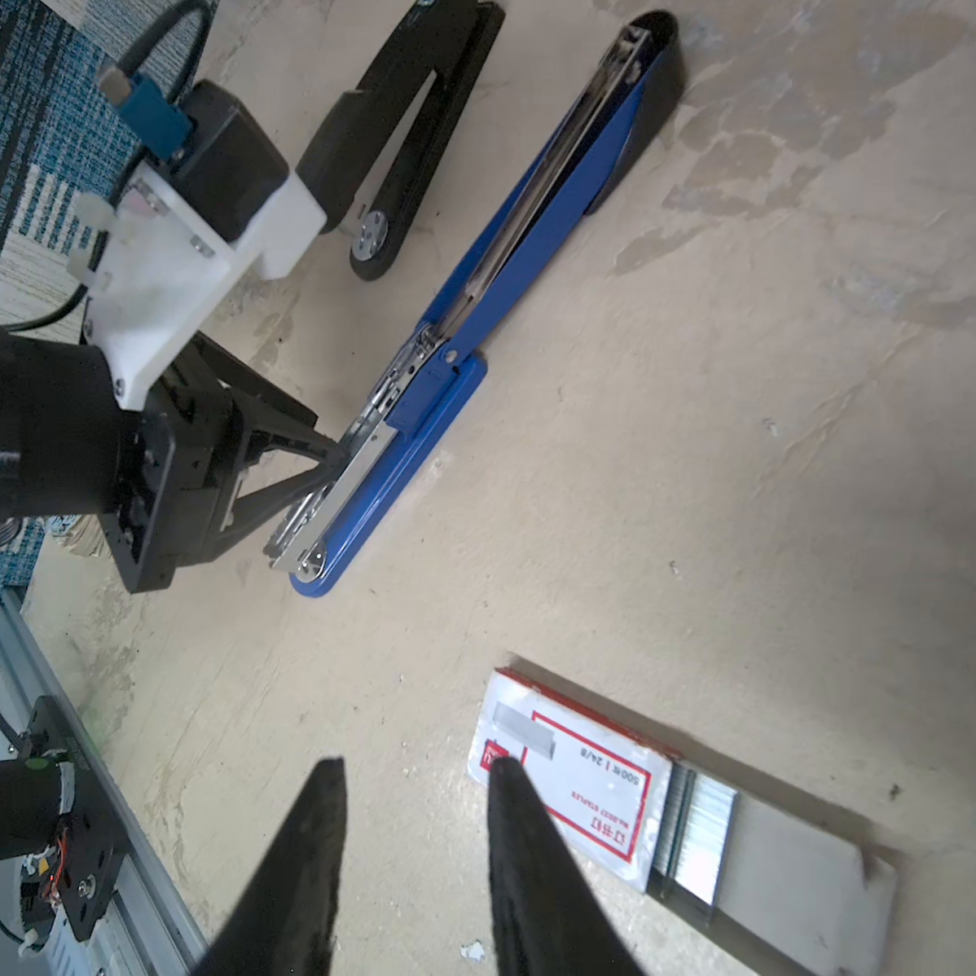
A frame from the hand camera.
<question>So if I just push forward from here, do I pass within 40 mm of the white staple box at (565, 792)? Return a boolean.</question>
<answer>False</answer>
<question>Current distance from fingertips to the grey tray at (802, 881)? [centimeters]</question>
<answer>13.0 cm</answer>
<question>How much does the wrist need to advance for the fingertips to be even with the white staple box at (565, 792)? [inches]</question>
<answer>2.3 in</answer>
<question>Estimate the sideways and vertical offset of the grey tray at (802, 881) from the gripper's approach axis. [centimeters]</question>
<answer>Right: 10.7 cm / down: 7.1 cm</answer>
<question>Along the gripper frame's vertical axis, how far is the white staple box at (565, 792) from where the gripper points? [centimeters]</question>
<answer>Down: 8.3 cm</answer>
